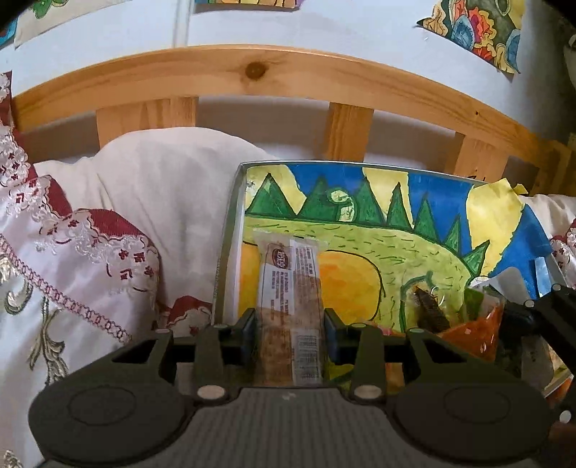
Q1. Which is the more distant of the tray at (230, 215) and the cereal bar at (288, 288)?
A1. tray

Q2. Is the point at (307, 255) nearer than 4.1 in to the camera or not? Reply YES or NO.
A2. NO

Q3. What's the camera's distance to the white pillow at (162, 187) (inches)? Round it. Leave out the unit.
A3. 8

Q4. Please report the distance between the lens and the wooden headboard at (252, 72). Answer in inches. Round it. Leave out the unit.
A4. 8

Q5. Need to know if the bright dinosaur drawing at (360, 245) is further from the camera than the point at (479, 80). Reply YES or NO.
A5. NO

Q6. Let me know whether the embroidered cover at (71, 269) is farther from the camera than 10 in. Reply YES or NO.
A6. NO

